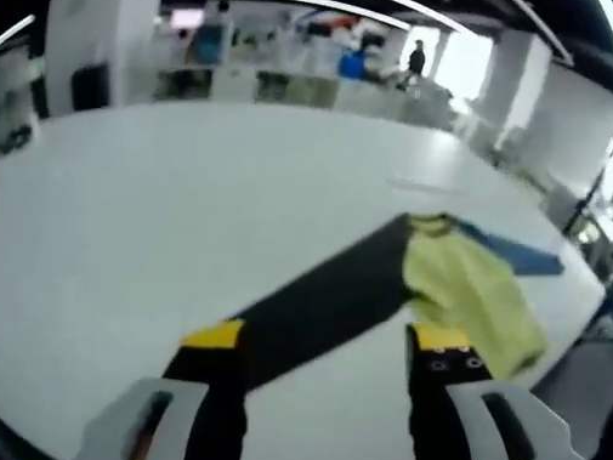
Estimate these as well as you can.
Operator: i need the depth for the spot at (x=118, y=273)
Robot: 12.2 inches
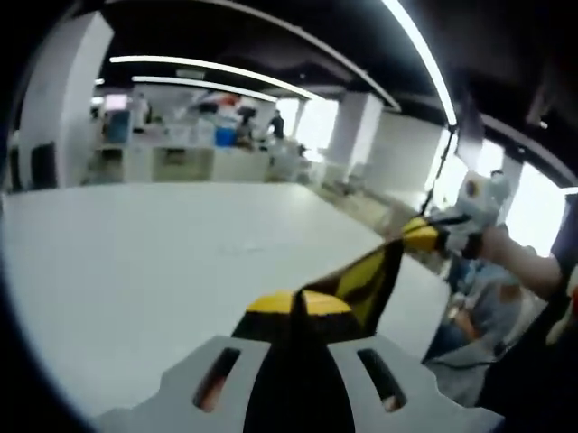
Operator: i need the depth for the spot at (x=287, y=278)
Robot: 20.1 inches
